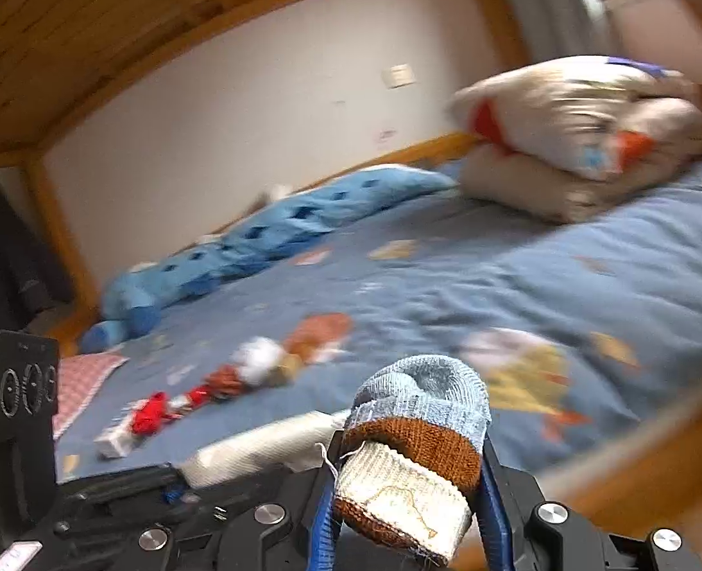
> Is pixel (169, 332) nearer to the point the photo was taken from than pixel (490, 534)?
No
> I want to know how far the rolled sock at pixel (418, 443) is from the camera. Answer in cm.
Approximately 8.6 cm
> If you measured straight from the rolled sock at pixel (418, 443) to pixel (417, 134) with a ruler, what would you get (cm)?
Approximately 155.0 cm
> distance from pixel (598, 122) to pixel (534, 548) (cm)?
Approximately 71.0 cm
